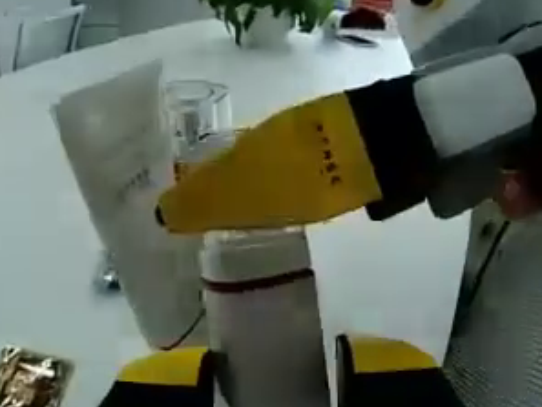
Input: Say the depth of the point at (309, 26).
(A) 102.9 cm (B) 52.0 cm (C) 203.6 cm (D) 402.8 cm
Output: (A) 102.9 cm
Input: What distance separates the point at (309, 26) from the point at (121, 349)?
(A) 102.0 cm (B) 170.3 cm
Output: (A) 102.0 cm
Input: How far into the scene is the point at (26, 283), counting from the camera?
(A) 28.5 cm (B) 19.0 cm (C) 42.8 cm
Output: (A) 28.5 cm
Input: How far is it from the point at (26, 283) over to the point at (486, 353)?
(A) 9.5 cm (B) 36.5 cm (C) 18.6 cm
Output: (B) 36.5 cm
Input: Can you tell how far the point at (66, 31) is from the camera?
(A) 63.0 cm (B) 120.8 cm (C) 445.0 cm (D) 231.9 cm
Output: (B) 120.8 cm
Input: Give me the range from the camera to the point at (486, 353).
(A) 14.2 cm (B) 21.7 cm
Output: (B) 21.7 cm
